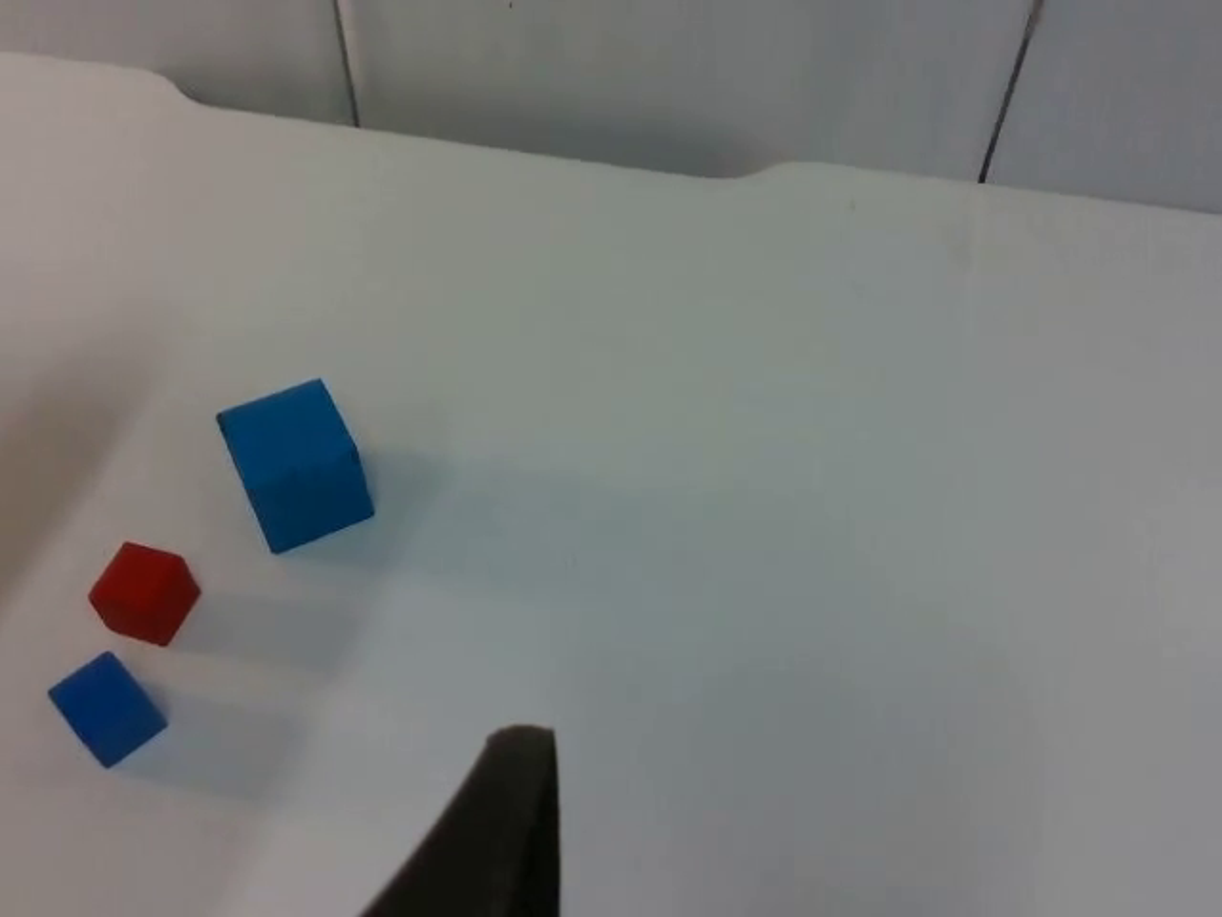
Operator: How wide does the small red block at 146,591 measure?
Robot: 3.9 centimeters.
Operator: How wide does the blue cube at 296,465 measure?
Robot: 5.0 centimeters.
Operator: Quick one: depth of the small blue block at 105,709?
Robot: 45.8 centimeters.
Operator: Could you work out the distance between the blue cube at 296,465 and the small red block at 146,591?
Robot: 8.0 centimeters.
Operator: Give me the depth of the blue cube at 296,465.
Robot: 50.4 centimeters.
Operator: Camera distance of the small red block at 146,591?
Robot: 48.8 centimeters.
